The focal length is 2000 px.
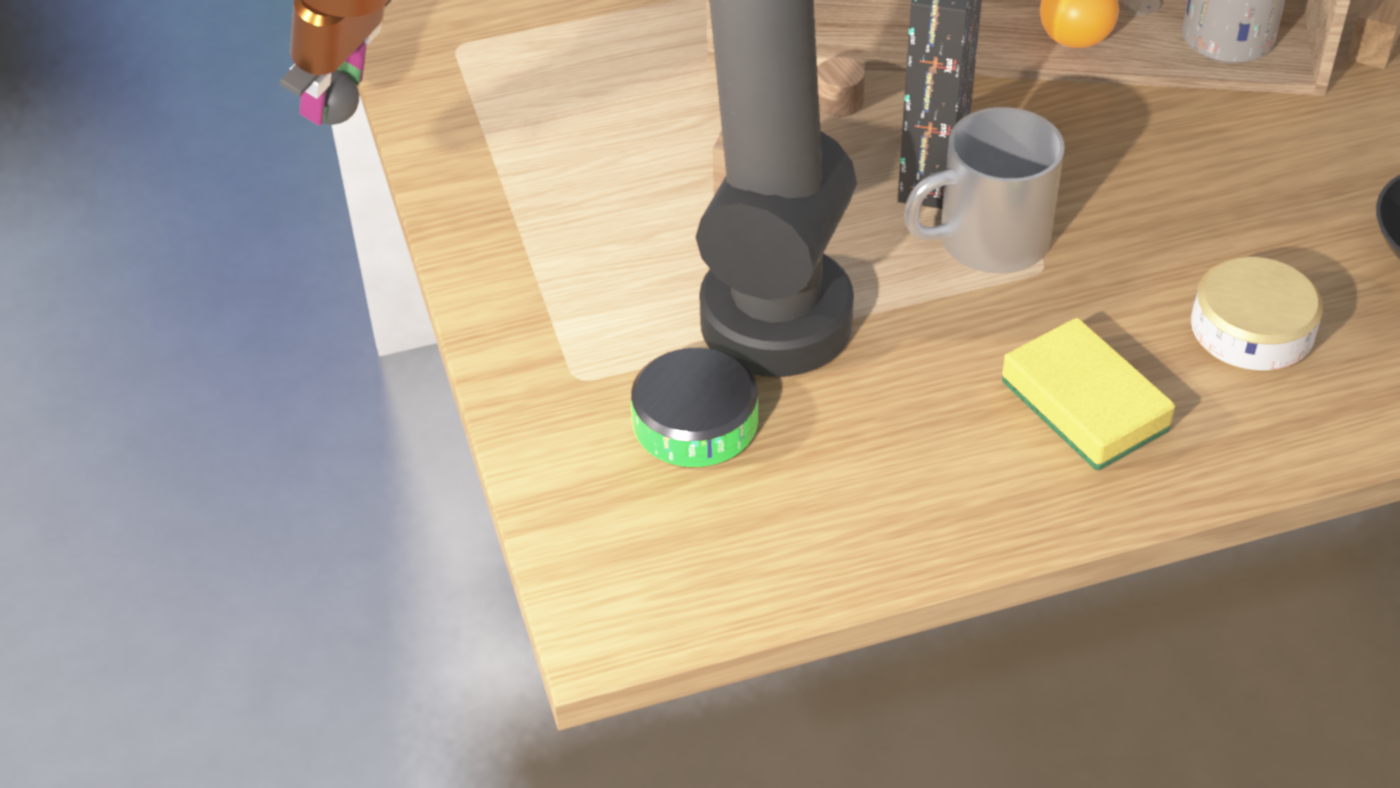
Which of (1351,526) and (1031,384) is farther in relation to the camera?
(1351,526)

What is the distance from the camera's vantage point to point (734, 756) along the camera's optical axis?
1.914m

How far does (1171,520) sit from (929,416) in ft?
0.577

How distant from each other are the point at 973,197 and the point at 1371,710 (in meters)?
0.826

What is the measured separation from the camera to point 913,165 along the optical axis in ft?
4.837

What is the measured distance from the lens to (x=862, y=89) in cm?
156.8

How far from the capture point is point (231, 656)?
6.581ft

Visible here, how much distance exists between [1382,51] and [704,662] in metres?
0.786

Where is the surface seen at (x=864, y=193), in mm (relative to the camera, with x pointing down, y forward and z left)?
(-152, 1513, -125)

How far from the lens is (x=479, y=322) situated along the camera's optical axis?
4.687 feet

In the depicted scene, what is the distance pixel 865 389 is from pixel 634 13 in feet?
1.523

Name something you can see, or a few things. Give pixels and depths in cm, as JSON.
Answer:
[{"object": "sponge", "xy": [1087, 394], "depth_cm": 133.2}]

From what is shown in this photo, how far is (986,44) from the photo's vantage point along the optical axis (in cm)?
161.9

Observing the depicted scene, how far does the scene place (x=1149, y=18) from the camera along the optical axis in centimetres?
163.8

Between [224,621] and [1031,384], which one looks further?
[224,621]

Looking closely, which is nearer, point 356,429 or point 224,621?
point 224,621

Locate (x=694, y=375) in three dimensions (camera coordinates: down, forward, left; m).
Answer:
(-0.012, 1.341, 0.004)

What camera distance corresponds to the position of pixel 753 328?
136.9 cm
